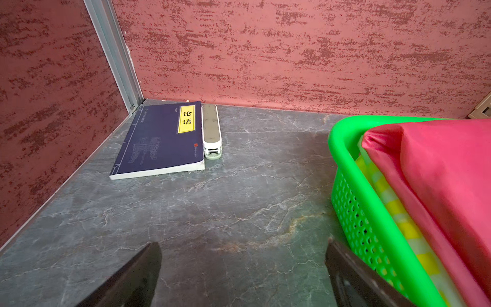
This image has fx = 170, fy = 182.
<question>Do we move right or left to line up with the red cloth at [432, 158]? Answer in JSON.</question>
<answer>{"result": "right"}</answer>
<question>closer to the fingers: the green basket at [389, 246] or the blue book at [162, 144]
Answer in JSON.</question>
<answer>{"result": "green basket"}</answer>
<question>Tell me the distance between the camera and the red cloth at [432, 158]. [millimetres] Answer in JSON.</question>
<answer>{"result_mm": 141}</answer>
